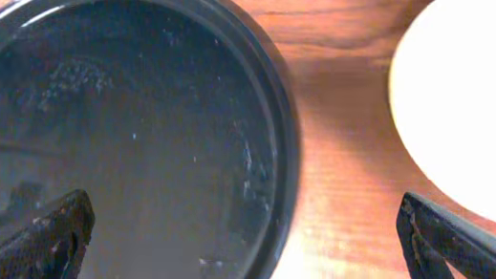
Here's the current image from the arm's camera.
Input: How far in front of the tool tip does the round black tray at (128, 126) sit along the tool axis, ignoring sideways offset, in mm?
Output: 174 mm
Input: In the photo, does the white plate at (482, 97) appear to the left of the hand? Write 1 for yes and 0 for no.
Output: 0
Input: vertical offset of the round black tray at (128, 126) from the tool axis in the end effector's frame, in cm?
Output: down 6.2 cm
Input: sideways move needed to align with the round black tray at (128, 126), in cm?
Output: left 10.3 cm
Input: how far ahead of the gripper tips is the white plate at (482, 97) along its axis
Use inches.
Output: 6.2 in
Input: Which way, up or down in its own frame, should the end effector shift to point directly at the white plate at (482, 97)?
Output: down
